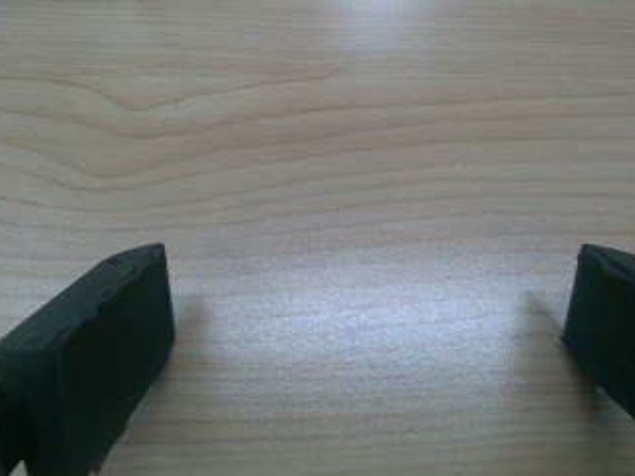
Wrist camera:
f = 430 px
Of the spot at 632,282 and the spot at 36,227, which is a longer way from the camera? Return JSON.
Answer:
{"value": "spot at 36,227"}
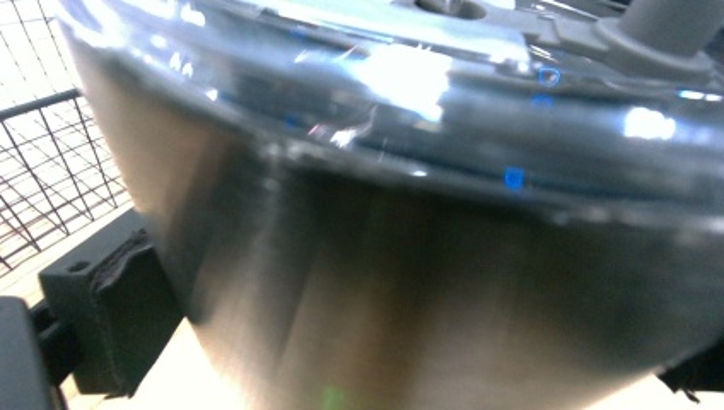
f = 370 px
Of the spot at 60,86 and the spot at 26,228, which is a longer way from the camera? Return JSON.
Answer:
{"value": "spot at 60,86"}
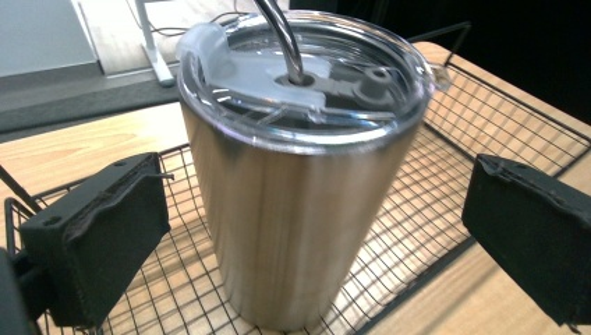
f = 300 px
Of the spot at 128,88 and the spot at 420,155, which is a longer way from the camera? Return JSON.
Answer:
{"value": "spot at 128,88"}
